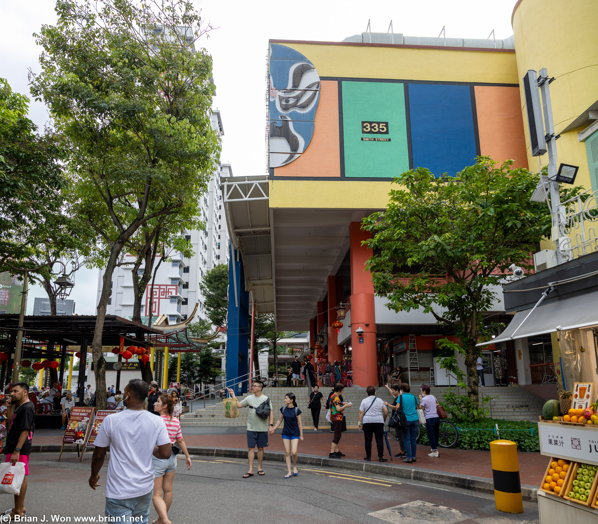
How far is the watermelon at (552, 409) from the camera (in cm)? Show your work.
Edges: (551, 399), (551, 420)
Physical span ~ 26.1 cm
Span in pixels = 420 - 399 = 21 px
Focal length ~ 470 px
Distance from the camera = focal length * physical span / span in pixels = 470 * 26.1 / 21 = 584.1 cm
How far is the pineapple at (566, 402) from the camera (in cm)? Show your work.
Edges: (565, 391), (564, 414)
Physical span ~ 29.7 cm
Span in pixels = sqrt((565 - 564)**2 + (414 - 391)**2) = 23 px
Distance from the camera = focal length * physical span / span in pixels = 470 * 29.7 / 23 = 606.9 cm
